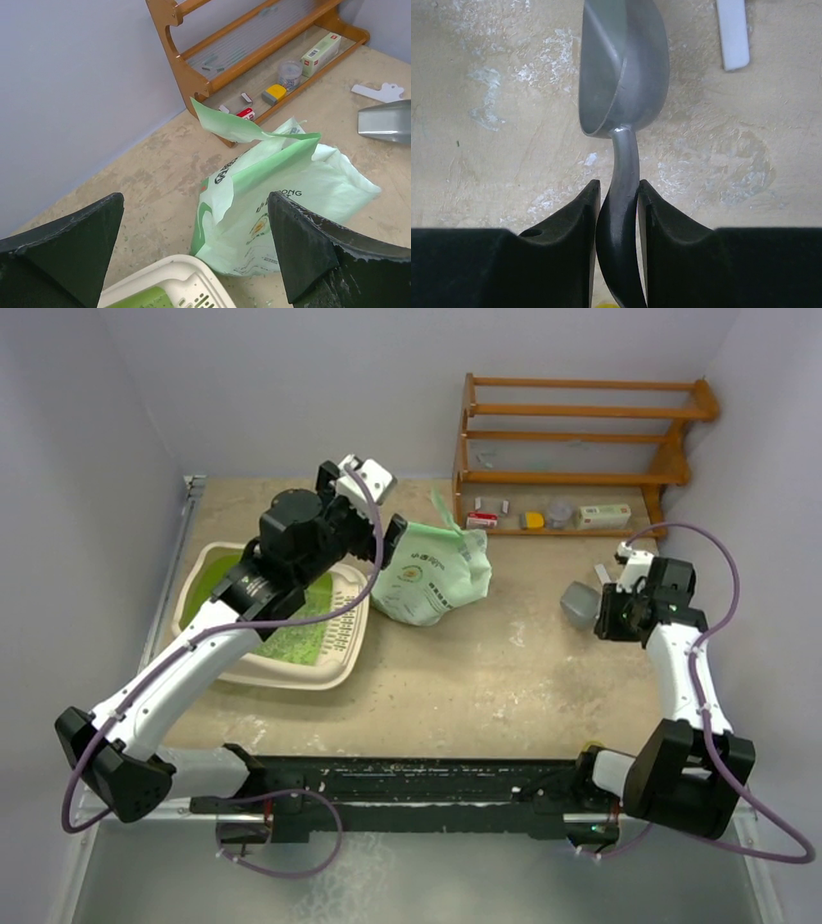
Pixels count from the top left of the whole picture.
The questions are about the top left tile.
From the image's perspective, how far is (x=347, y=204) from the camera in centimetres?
28.3

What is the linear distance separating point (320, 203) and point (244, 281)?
0.23 m

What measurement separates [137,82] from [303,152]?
0.45 meters

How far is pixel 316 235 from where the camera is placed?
8.6 centimetres

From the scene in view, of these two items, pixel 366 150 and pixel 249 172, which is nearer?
pixel 249 172

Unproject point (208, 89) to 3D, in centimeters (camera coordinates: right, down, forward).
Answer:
(-0.1, -12.8, 47.8)

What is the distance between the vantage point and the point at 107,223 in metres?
0.12

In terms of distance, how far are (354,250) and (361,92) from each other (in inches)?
25.15

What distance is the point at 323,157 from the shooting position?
1.052ft

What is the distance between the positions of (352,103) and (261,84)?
8.98 inches

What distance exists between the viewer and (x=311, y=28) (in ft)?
2.46

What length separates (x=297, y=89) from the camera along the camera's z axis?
61.1 centimetres

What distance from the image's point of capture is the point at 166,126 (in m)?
0.67

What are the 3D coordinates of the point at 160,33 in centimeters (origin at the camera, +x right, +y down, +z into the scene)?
(-9.4, -24.1, 48.8)

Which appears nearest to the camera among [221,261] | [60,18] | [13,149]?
[221,261]

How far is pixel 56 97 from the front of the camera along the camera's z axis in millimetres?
487

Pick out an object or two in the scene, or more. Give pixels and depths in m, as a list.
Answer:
- light green printed plastic bag [255, 194]: 0.244 m

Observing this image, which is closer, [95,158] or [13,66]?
[13,66]
